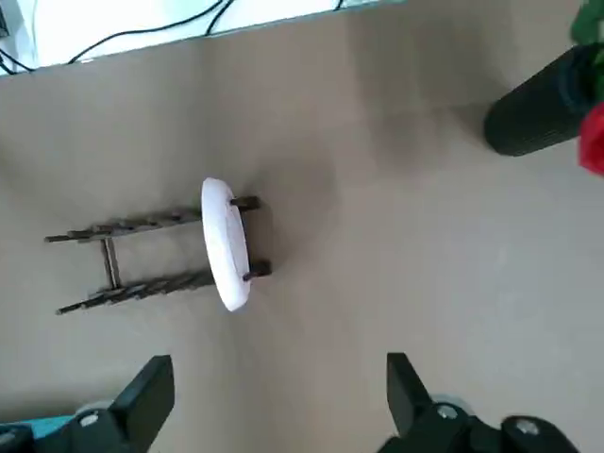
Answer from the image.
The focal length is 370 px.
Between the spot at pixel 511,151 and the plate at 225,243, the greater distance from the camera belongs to the spot at pixel 511,151.
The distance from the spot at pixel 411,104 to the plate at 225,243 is 37.1 cm.
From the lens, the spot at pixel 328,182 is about 58.8 cm away.
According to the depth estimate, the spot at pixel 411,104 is 57.7 cm from the camera.
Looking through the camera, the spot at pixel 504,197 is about 57.0 cm away.
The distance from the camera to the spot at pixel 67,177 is 61.6 cm.
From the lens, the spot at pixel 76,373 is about 62.3 cm away.
